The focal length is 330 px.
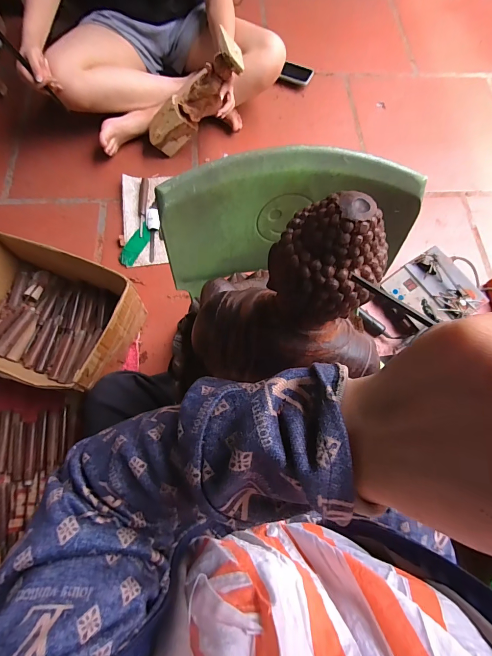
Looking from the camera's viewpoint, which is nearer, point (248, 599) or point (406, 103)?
point (248, 599)

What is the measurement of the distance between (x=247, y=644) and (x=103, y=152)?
3.392ft

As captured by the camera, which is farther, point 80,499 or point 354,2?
point 354,2

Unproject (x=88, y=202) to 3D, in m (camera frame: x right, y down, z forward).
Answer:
(-0.415, -0.331, 0.884)

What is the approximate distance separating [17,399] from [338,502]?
2.478 feet

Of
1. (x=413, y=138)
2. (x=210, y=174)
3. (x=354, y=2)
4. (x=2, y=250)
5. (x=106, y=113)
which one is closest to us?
(x=210, y=174)

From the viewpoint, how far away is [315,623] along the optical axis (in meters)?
0.21

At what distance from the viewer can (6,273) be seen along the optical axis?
2.388 ft

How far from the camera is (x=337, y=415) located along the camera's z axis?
12.9 cm

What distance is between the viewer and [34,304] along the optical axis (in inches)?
28.96

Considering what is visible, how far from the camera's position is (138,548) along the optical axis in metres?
0.20

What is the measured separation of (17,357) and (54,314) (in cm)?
11.3

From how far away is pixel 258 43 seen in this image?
826 mm

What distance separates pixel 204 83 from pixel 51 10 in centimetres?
38.5

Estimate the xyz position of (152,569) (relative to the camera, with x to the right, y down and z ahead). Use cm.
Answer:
(-5.9, 15.3, 21.2)

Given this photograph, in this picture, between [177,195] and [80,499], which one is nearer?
[80,499]

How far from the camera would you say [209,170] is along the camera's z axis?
0.33 metres

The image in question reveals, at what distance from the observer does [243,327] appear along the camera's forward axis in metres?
0.20

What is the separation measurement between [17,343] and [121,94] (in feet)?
2.19

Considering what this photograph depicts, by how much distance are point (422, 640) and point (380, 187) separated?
14.53 inches

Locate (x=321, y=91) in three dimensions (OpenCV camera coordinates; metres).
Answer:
(0.231, -0.727, 1.030)

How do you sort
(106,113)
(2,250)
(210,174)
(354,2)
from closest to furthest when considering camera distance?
(210,174) → (2,250) → (106,113) → (354,2)

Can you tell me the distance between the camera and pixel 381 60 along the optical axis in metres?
1.12
